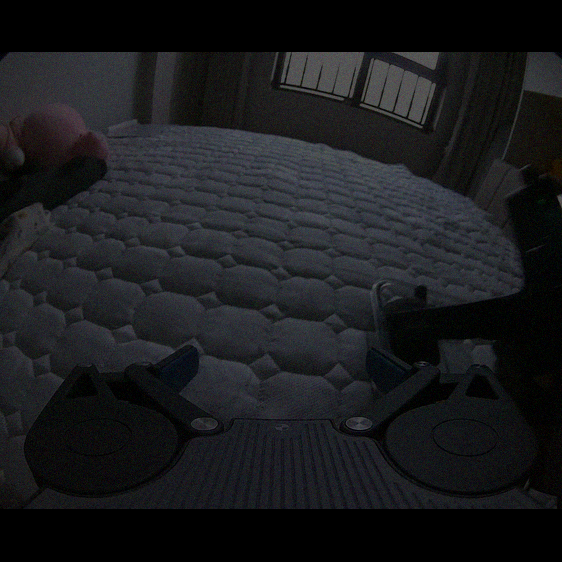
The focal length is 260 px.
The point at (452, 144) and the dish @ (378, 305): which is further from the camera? the point at (452, 144)
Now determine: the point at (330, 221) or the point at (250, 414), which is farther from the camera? the point at (330, 221)
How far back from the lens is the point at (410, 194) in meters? 0.790m
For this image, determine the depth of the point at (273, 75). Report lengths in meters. 1.562m
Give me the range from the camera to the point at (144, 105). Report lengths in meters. 1.098m
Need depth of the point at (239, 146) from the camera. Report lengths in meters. 0.836m
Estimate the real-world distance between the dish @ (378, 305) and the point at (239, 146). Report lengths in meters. 0.810m
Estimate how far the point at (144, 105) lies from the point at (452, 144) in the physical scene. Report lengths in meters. 2.150m
